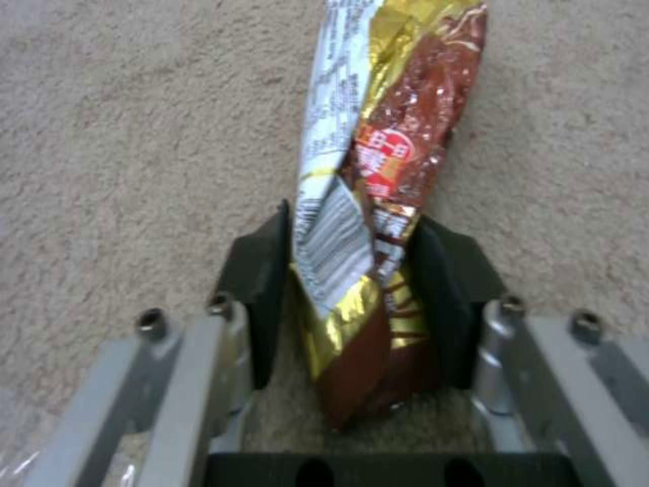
Input: Checking: how far is the point at 493,320 from my camera right now (centimeters)?
Output: ~8.3 centimeters
Input: Can you tell how far the point at 528,337 is from the camera (centimeters)?
Output: ~7.5 centimeters
Input: Let me know the depth of the point at 553,281. Use centimeters.
Output: ~14.4 centimeters
